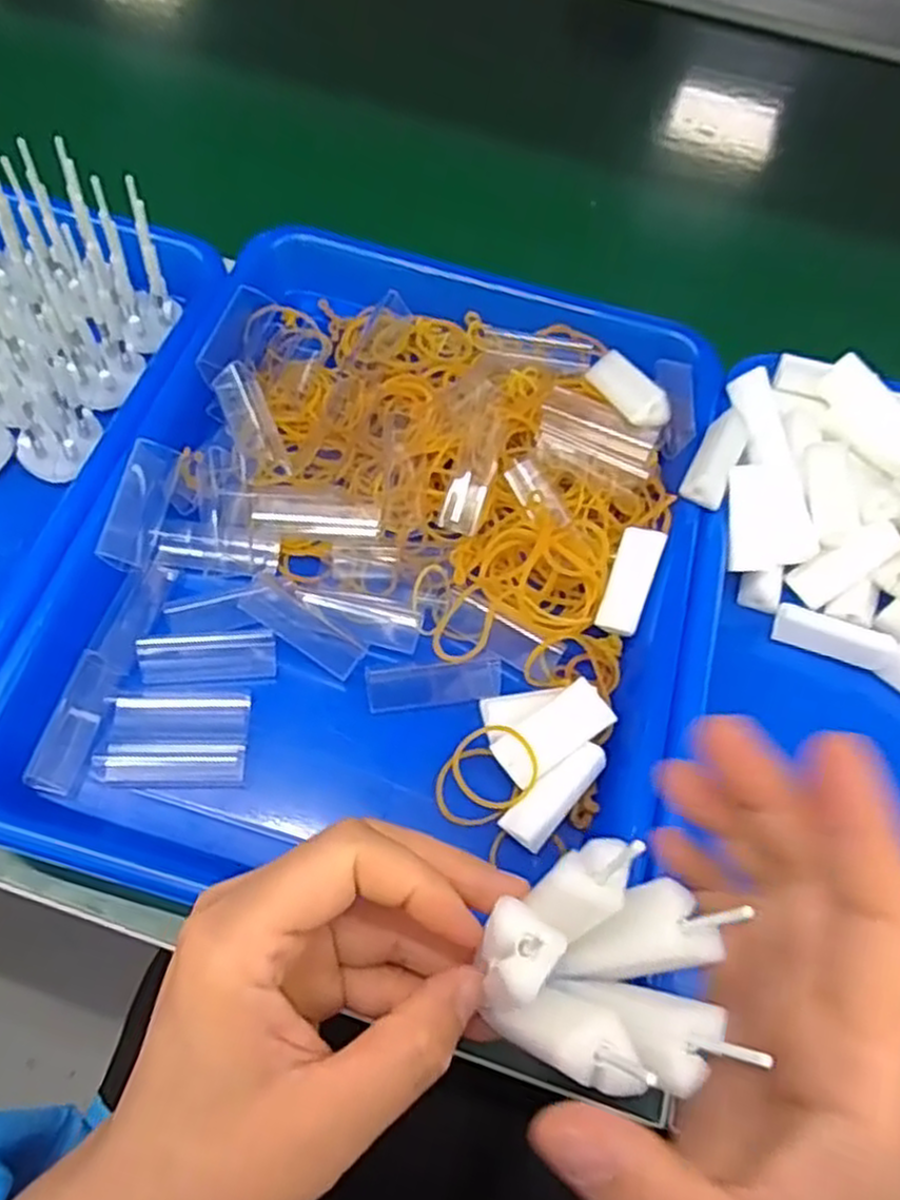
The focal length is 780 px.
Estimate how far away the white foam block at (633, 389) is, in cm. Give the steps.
Edge pixels: (596, 360), (666, 423)
Real size ≈ 4.3 cm
Size in pixels = √((666 − 596)² + (423 − 360)²) = 94 px
Depth = focal length × real size / size in pixels = 780 × 4.3 / 94 = 35.7 cm
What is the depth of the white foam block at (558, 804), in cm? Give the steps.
Edge pixels: (597, 744), (515, 841)
Real size ≈ 4.8 cm
Size in pixels = √((597 − 515)² + (841 − 744)²) = 127 px
Depth = focal length × real size / size in pixels = 780 × 4.8 / 127 = 29.5 cm
